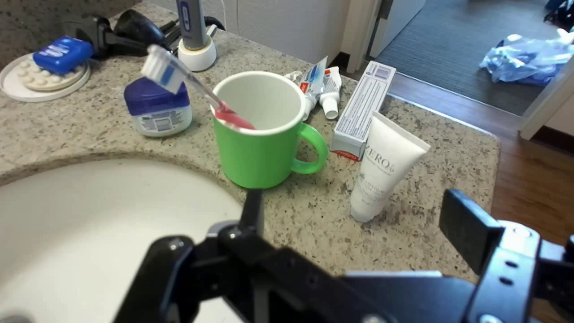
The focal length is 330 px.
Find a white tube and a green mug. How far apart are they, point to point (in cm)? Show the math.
White tube: pixel (383, 166), depth ~ 24.0 cm
Green mug: pixel (262, 152), depth ~ 26.0 cm
Gap across the image ~ 9.1 cm
Depth gap = 26.0 - 24.0 = 2.0 cm
Distance = sqrt(gap across the image**2 + depth gap**2) = sqrt(9.1**2 + 2.0**2) = 9.3 cm
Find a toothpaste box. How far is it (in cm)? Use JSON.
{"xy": [364, 110], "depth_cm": 35.4}
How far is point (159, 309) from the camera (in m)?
0.08
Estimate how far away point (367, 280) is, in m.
0.09
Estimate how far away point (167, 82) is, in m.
0.17
